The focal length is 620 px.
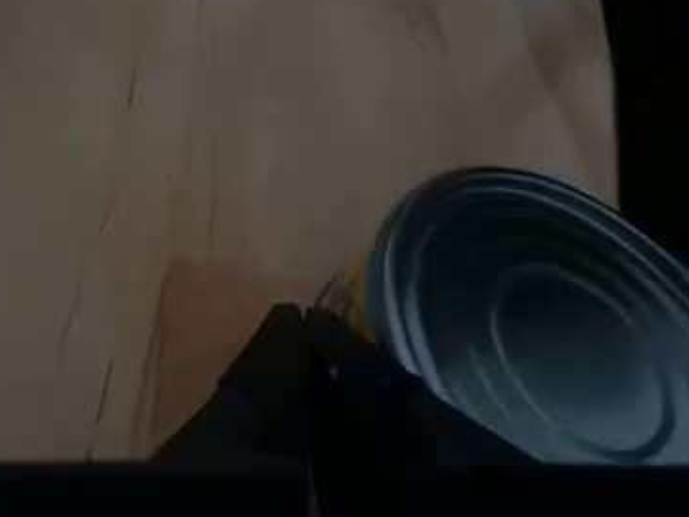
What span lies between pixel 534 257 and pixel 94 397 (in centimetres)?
8.3

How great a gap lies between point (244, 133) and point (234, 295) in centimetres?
4.9

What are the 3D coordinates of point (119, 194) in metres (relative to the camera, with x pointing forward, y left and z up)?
(0.127, 0.048, 0.014)

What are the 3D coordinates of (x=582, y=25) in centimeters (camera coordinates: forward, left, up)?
(28.9, -10.5, 10.4)

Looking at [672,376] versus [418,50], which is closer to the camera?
[672,376]

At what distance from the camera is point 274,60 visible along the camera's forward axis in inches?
7.00

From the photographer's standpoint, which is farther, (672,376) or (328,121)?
(328,121)

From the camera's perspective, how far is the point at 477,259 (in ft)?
0.377

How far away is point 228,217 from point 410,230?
46mm

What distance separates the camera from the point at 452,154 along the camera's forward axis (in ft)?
0.614

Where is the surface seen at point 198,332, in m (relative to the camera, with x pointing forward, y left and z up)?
(0.116, 0.028, -0.014)

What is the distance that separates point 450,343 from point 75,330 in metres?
0.064

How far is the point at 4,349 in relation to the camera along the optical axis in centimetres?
9.8

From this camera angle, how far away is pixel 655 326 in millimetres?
124

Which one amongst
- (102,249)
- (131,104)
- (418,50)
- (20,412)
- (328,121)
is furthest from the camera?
(418,50)

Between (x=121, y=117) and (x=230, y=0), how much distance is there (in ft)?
0.227

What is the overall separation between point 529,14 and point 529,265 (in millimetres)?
191

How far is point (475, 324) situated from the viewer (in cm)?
10.8

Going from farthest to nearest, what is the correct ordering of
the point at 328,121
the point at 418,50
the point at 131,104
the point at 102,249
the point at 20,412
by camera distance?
the point at 418,50, the point at 328,121, the point at 131,104, the point at 102,249, the point at 20,412

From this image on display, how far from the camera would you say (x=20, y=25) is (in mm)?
142

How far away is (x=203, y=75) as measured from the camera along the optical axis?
0.161 meters

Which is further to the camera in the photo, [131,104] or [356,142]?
[356,142]

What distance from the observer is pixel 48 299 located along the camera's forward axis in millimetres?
106
